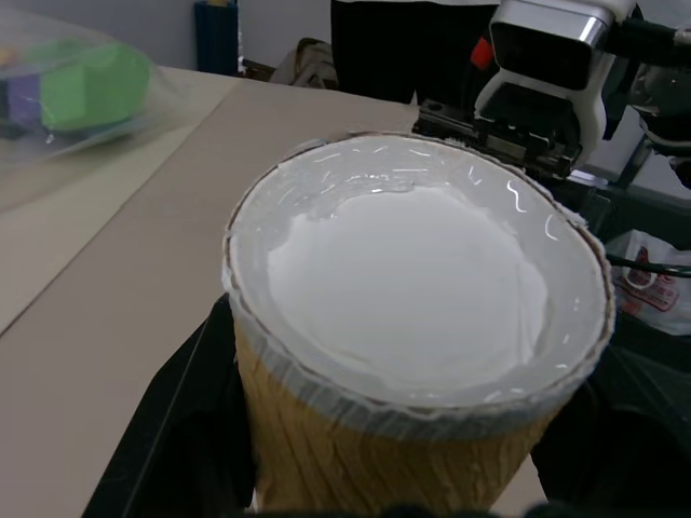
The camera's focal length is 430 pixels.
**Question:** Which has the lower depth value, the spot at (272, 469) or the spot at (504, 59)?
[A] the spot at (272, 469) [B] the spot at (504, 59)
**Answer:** A

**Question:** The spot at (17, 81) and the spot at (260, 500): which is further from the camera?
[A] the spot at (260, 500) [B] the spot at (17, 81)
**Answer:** B

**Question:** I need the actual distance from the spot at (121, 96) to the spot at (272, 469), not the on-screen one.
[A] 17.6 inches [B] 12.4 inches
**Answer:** A

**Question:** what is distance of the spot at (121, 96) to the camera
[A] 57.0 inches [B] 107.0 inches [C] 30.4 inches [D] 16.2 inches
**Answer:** D

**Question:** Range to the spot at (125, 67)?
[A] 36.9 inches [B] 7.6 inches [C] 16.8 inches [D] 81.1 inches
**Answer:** C

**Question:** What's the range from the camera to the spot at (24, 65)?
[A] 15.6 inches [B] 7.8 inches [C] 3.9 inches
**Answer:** A

